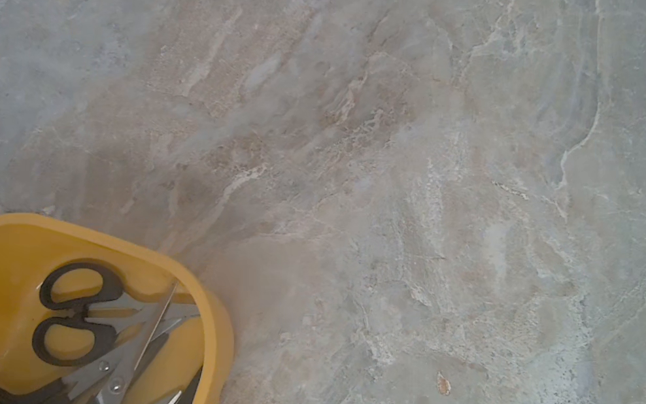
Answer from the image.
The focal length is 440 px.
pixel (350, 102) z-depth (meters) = 0.32
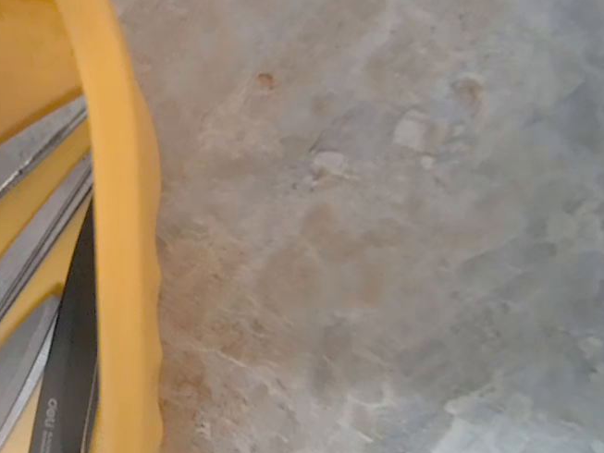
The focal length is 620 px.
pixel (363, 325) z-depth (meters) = 0.14
